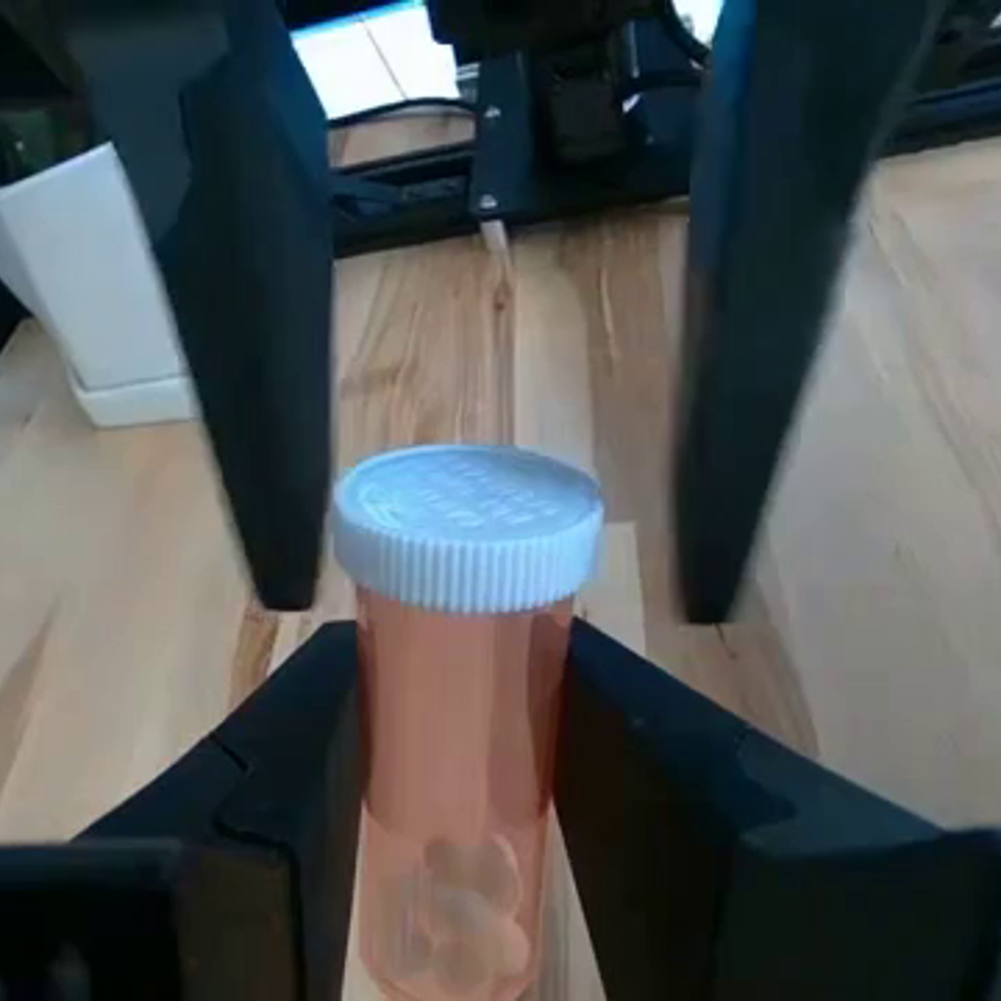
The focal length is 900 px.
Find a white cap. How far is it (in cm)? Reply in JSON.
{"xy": [462, 518], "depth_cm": 8.9}
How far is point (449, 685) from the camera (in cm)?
8.8
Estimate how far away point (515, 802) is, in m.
0.094
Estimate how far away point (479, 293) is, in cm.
45.8
